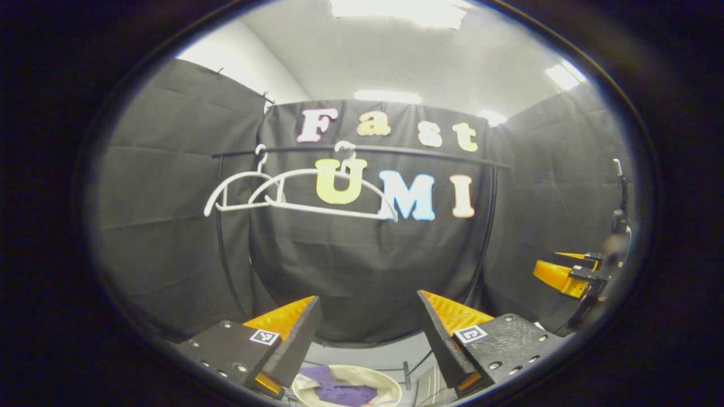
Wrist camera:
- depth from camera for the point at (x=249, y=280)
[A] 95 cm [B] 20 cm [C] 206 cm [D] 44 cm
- A
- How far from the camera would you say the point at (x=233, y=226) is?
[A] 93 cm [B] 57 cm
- A
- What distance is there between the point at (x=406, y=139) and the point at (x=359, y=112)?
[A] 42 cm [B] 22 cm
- A
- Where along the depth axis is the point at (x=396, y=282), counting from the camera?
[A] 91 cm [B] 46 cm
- A
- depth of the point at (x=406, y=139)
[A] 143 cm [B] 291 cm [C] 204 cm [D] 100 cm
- D
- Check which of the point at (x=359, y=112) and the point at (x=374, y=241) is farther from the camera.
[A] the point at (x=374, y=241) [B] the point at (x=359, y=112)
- B
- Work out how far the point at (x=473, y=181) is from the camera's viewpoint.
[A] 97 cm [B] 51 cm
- A
